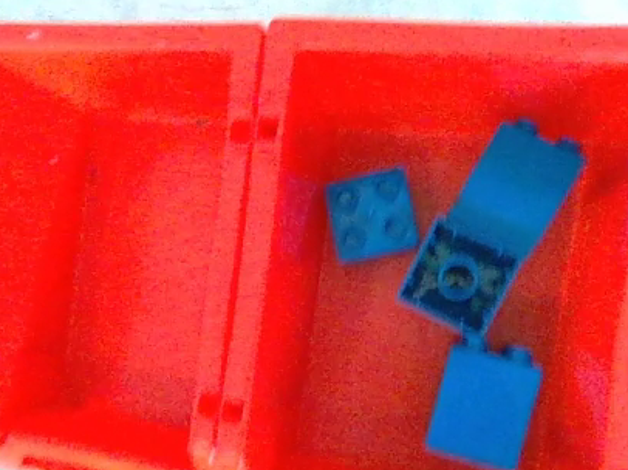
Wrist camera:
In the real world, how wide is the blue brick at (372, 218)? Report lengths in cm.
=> 3.1
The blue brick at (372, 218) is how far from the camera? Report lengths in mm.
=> 236
